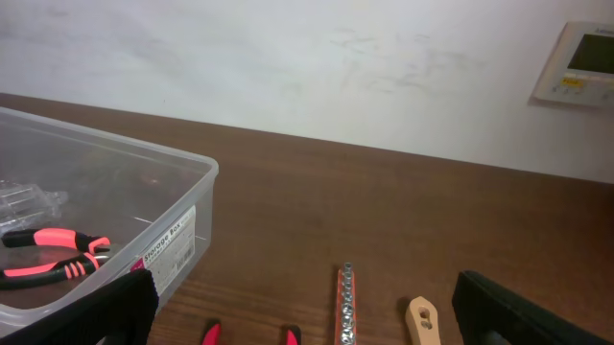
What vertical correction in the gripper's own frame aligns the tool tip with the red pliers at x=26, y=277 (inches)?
The up/down move of the end effector in its own frame that lines it up with the red pliers at x=26, y=277 is 4.6 in down.
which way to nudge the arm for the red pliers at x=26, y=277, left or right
Left, no doubt.
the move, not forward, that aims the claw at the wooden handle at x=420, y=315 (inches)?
I'd say 4.2 in to the right and 6.6 in down.
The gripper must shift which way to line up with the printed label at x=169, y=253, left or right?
Left, as far as I can tell.
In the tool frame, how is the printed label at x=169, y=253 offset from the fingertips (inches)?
Using the gripper's own axes, the move from the fingertips to the printed label at x=169, y=253 is 4.2 in to the left, 3.5 in down and 4.9 in forward.
